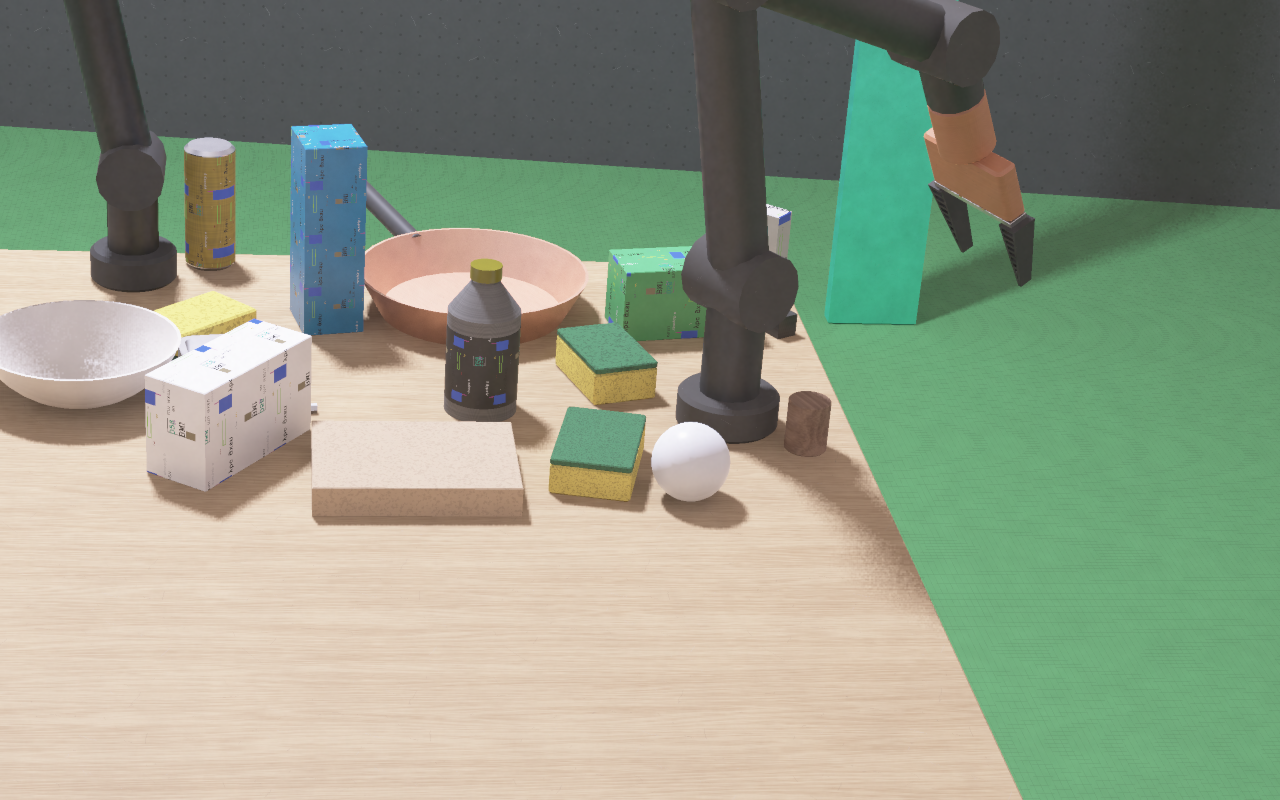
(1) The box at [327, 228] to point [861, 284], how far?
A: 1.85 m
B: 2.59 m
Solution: B
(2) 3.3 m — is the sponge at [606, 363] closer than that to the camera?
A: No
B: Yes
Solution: B
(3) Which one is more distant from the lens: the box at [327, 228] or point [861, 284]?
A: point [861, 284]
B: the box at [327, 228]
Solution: A
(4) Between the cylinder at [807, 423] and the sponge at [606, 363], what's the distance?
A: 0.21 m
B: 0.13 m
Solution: A
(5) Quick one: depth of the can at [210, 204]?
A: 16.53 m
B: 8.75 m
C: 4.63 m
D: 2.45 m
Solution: D
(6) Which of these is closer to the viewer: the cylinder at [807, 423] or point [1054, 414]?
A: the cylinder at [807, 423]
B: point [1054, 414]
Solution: A
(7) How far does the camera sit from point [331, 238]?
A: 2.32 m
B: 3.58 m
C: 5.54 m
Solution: A
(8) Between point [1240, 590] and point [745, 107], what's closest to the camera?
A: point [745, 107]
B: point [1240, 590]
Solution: A
